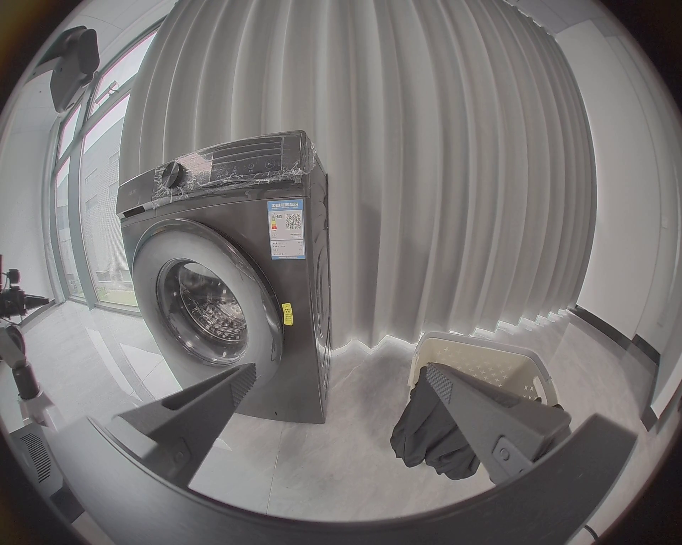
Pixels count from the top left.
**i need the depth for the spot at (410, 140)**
26.4 inches

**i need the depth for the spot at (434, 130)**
23.5 inches

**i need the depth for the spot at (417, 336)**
36.2 inches

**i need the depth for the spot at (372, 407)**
23.9 inches

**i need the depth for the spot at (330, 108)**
22.4 inches

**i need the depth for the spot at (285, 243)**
13.2 inches

